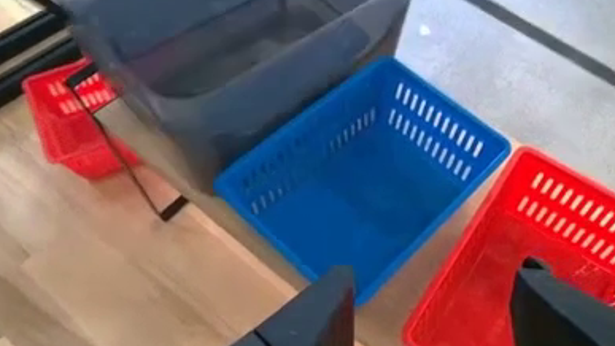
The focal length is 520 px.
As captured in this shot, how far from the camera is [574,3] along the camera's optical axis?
6.765 feet

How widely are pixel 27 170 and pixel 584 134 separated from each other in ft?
5.503

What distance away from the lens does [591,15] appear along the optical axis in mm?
2020

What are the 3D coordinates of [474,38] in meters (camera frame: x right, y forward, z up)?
(0.658, 1.974, 0.529)

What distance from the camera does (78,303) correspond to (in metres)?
0.496

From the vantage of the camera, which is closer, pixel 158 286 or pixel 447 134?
pixel 447 134

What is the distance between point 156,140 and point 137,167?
18.3 cm

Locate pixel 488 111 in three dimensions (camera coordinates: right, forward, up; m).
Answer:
(0.645, 1.767, 0.219)

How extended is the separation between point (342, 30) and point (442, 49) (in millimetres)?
1701

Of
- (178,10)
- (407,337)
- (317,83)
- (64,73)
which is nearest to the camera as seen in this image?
(407,337)

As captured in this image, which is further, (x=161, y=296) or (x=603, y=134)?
(x=603, y=134)

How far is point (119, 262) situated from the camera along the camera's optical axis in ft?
1.701

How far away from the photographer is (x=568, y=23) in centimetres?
200.2

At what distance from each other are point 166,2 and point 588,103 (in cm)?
174.8

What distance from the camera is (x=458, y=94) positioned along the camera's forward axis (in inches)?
71.53

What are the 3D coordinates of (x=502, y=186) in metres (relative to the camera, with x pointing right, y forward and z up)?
(0.122, 0.307, -0.008)

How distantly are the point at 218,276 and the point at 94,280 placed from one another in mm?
113

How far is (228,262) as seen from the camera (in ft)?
1.679

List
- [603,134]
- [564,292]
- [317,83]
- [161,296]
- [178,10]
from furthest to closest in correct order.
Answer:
[603,134]
[161,296]
[178,10]
[317,83]
[564,292]

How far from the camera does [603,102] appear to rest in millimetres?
1760

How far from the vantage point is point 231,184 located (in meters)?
0.323

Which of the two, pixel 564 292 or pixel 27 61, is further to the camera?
pixel 27 61

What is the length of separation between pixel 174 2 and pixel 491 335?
351 mm
